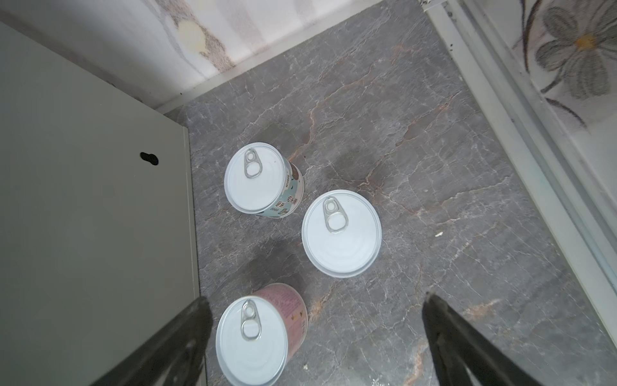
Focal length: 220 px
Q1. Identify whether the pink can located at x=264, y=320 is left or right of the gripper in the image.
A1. Left

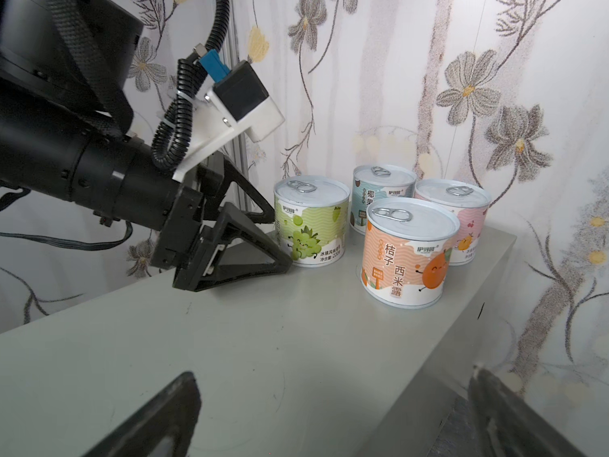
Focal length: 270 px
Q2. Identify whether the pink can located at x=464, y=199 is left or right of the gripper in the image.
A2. Right

